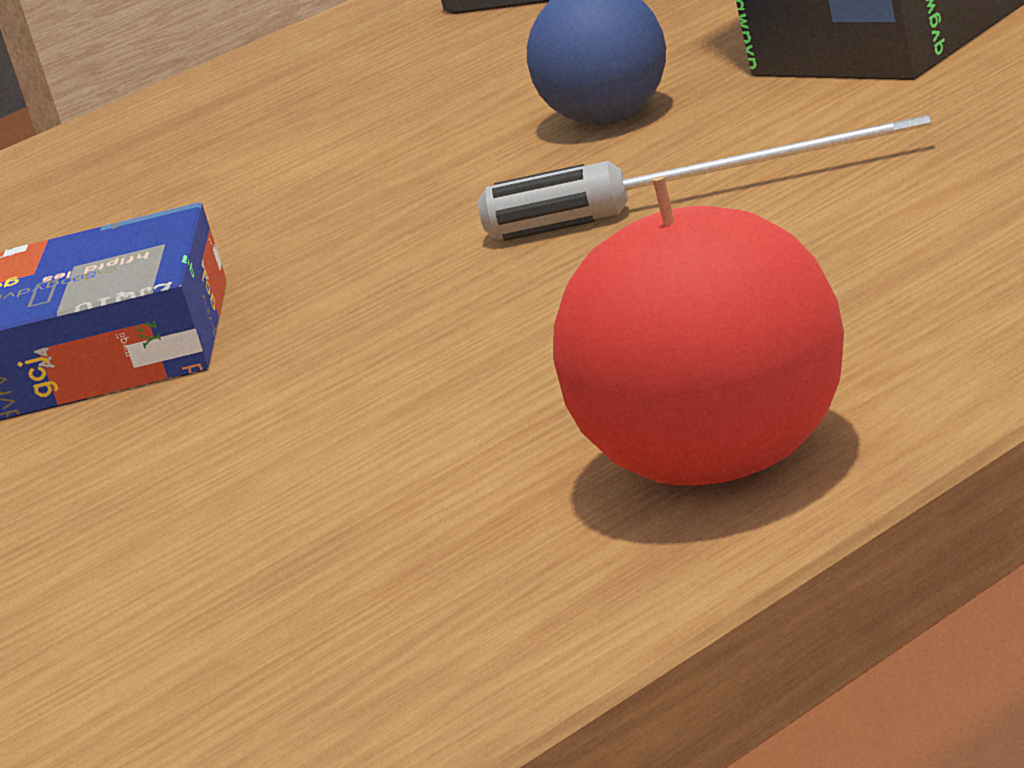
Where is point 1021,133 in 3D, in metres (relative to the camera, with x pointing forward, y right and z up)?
(0.648, 0.137, 0.068)

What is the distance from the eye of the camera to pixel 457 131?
0.772 metres

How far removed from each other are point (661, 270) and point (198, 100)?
435 mm

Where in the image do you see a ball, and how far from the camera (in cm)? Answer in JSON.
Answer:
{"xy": [596, 58], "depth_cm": 71.5}

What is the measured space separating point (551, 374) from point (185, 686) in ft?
0.450

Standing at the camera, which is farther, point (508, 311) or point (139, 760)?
point (508, 311)

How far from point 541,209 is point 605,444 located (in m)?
0.176

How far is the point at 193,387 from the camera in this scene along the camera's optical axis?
0.628m

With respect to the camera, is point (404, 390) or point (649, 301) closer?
point (649, 301)

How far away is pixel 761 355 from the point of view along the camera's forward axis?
18.73 inches

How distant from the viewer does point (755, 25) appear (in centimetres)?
73.7

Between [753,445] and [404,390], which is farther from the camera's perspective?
[404,390]

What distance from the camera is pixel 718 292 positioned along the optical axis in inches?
18.74

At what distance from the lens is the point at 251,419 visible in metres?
0.600

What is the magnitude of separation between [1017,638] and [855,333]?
1.491m

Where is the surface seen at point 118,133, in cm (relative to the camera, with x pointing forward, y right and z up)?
(86.8, -14.2, 9.0)

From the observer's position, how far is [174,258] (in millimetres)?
645

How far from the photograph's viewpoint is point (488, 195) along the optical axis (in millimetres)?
663
